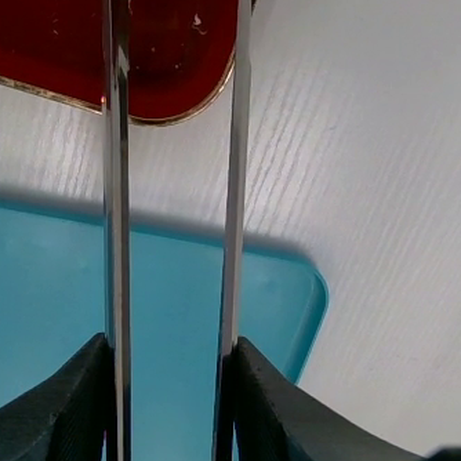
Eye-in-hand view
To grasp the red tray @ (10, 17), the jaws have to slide left.
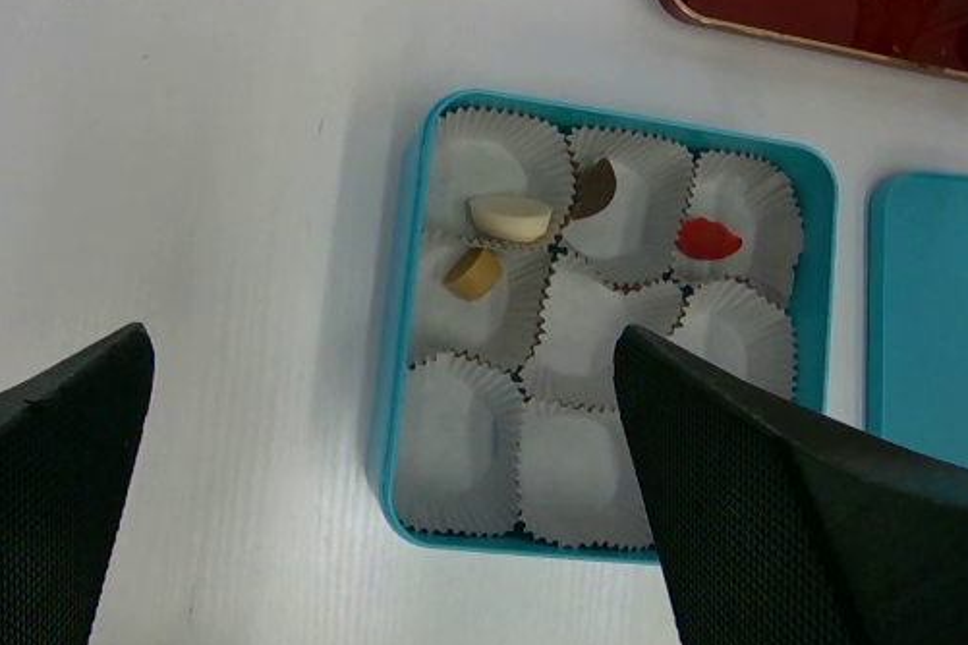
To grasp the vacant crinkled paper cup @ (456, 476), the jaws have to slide right.
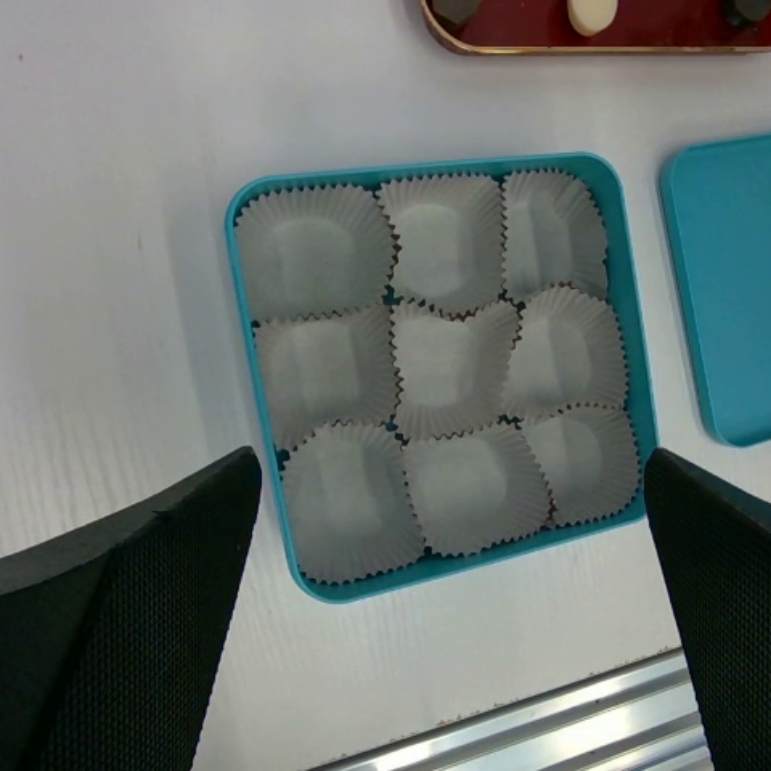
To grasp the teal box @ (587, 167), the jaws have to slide right.
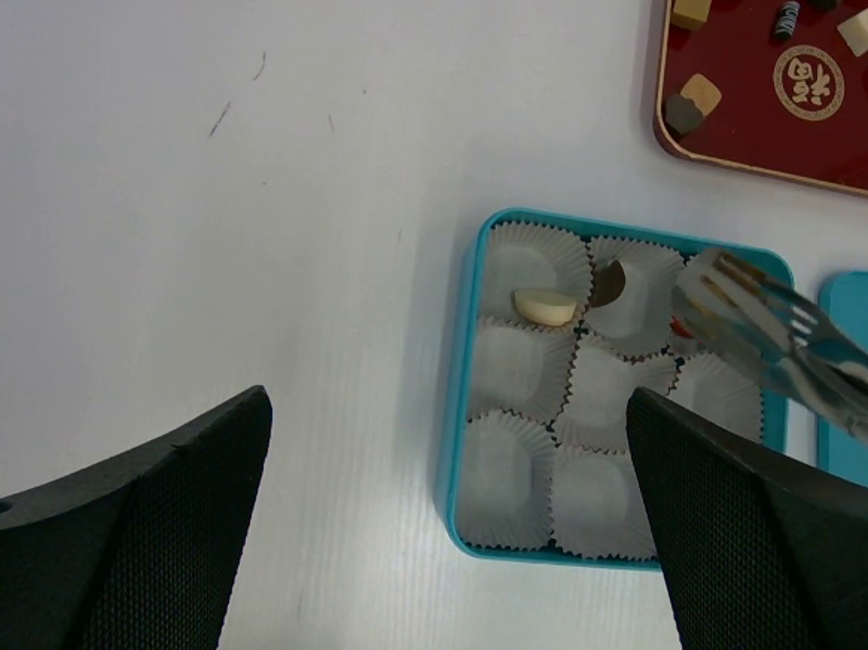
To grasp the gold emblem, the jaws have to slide right.
